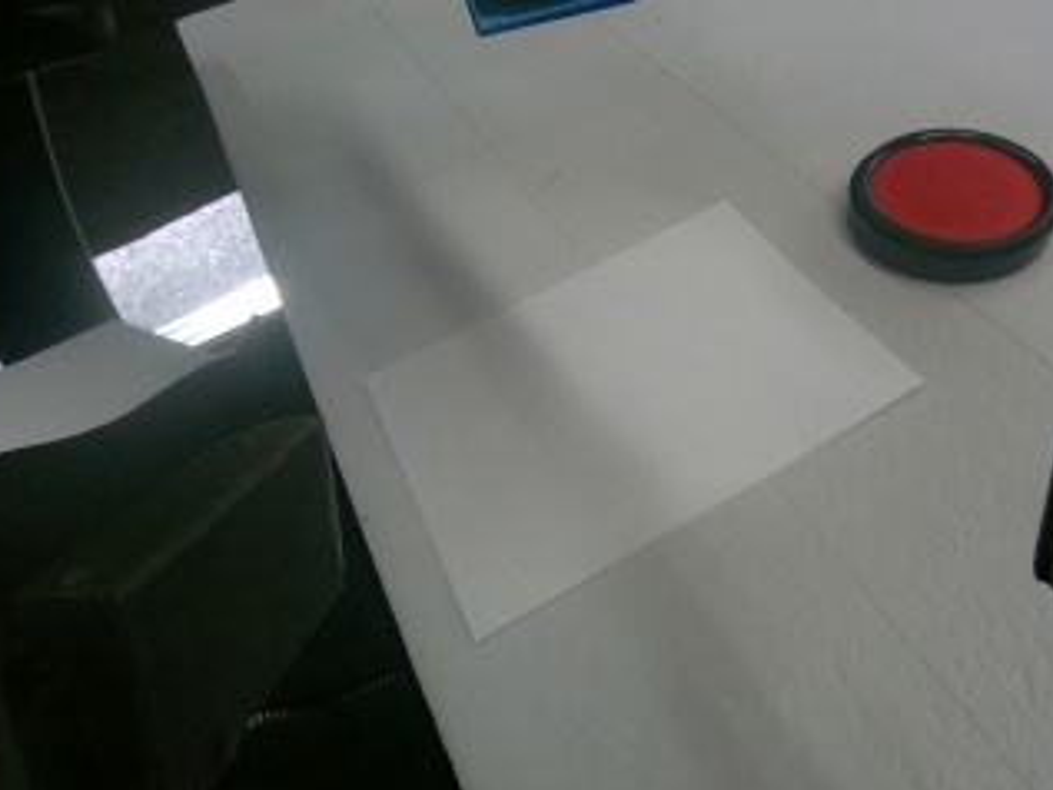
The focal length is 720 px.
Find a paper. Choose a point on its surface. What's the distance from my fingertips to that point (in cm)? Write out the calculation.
Where the fingertips would meet: at (677, 439), depth ≈ 11.2 cm
Paper: at (639, 399), depth ≈ 22.6 cm
Ahead = object depth - fingertip depth = 22.6 - 11.2 = 11.4 cm
Right of the fingertips ≈ -0.3 cm
Down from the fingertips ≈ -0.6 cm
Total distance = √(ahead² + right² + down²) = √(11.4² + (-0.3)² + (-0.6)²) = 11.4 cm
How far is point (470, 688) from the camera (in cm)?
18.1
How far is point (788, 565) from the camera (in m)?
0.189
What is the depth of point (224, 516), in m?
0.063
